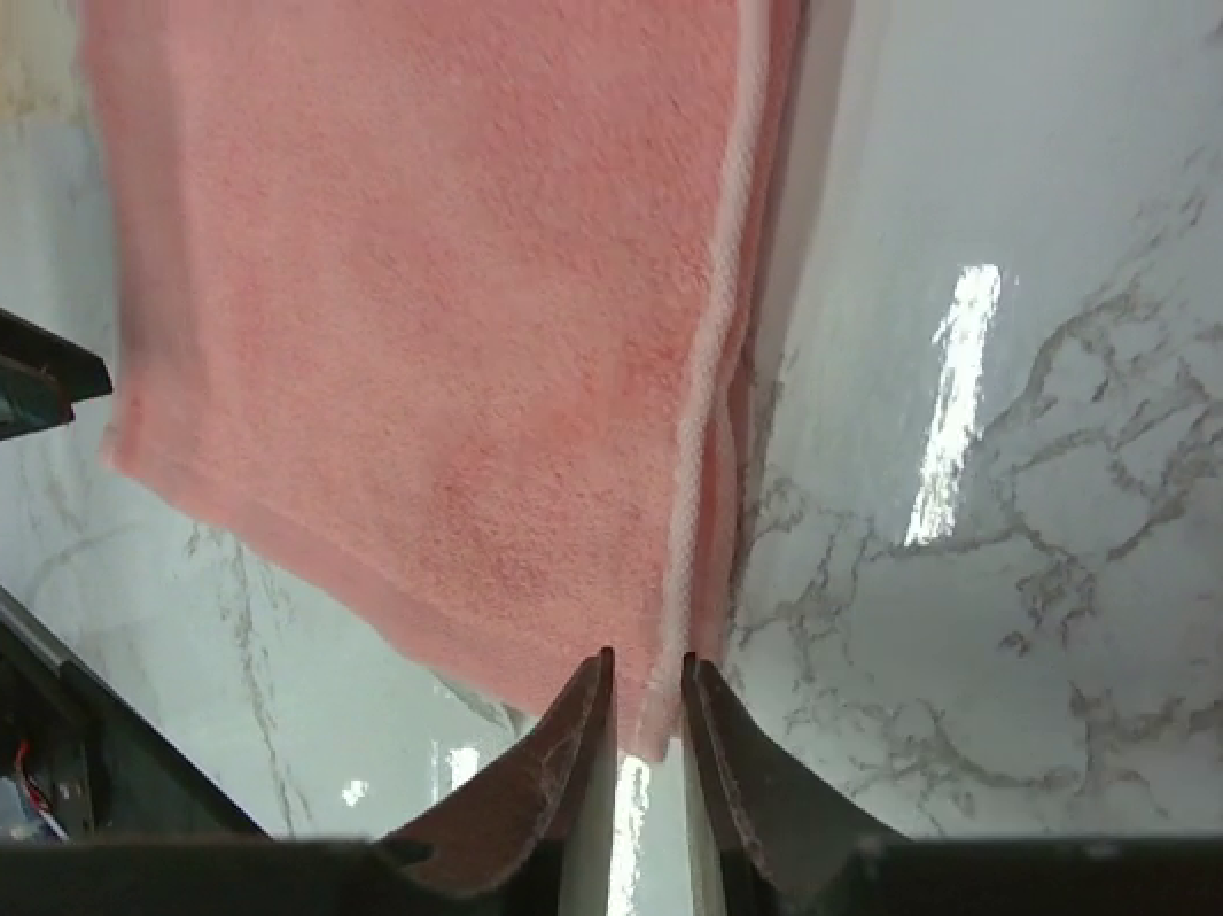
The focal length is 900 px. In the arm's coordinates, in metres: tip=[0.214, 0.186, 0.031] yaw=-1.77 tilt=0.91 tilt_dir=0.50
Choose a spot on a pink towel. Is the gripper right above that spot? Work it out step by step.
Pink towel: pixel (441, 239)
Going straight down, the gripper lands at: (724, 645)
Offset right in the image ≈ -0.064 m
Offset up in the image ≈ 0.076 m
Image right, in the arm's axes = (cos(yaw), sin(yaw)) = (cos(-1.77), sin(-1.77)) = (-0.198, -0.980)
Image up, in the arm's axes = (-sin(yaw), cos(yaw)) = (0.980, -0.198)
Move = offset right * image right + offset up * image up = -0.064 * (-0.198, -0.980) + 0.076 * (0.980, -0.198) = (0.087, 0.048) m
Target = tip + move = (0.214, 0.186) + (0.087, 0.048) = (0.301, 0.234) m
Distance to move = sqrt(0.087^2 + 0.048^2) = 0.099 m
Lined up (within 0.02 m)? 0.099 >= 0.02, so no
